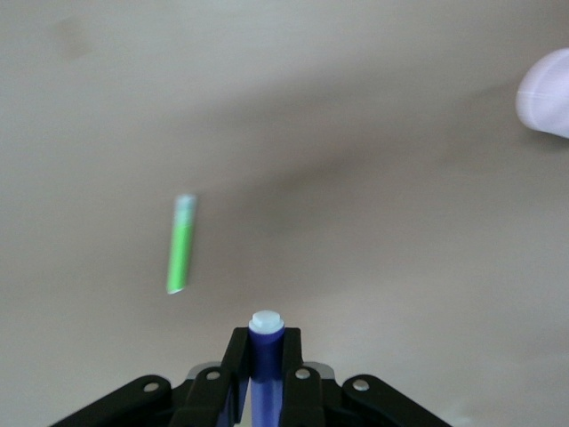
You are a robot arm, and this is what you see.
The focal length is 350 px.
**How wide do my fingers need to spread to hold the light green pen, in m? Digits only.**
0.025

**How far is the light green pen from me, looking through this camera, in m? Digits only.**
0.408

